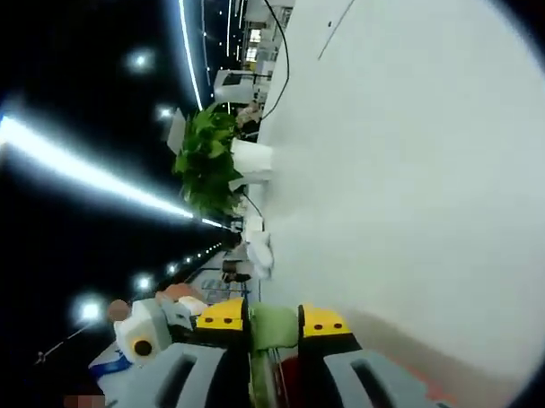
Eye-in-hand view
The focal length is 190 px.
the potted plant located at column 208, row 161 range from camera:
0.492m
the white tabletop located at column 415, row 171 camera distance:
0.076m
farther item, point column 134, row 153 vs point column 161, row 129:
point column 161, row 129
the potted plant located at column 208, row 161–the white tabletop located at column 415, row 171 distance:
0.493m
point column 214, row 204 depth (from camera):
0.557m
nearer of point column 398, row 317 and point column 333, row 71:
point column 398, row 317
